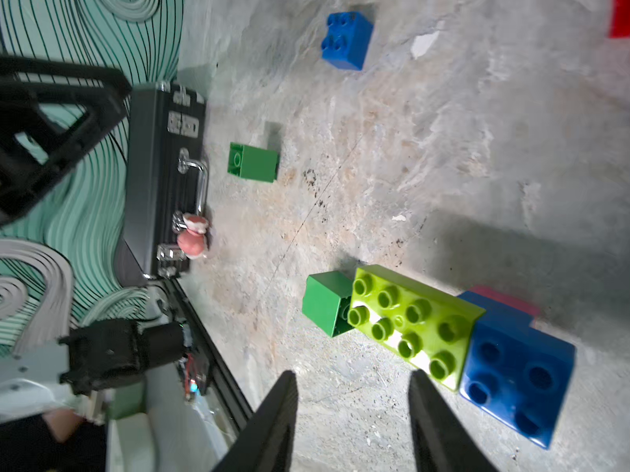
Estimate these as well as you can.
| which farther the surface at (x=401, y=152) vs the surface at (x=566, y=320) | the surface at (x=401, y=152) |
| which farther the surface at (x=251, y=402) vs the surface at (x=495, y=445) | the surface at (x=251, y=402) |
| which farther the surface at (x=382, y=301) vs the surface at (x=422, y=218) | the surface at (x=422, y=218) |
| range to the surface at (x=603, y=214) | 10.8 cm |
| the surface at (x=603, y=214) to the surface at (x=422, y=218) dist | 9.0 cm |
